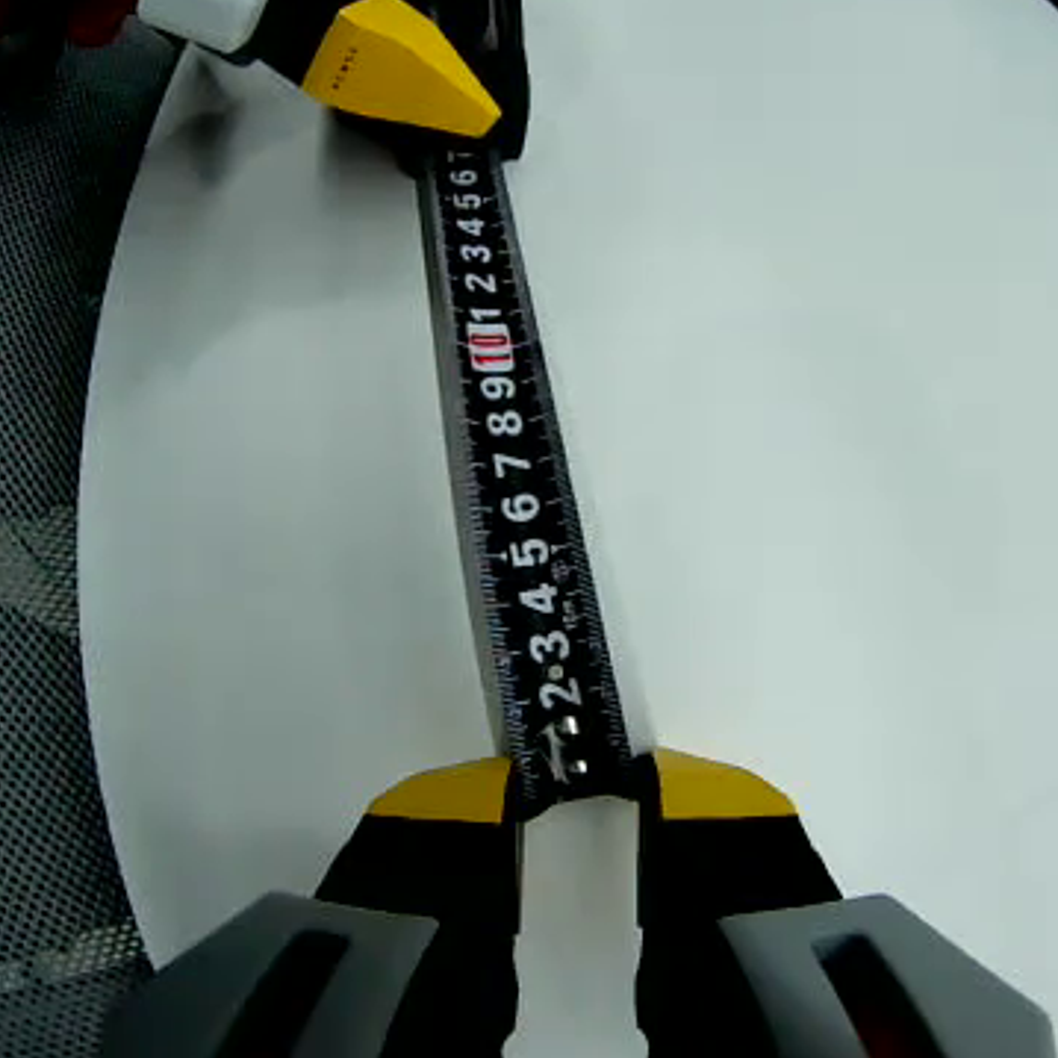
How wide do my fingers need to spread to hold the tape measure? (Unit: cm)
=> 2.3 cm
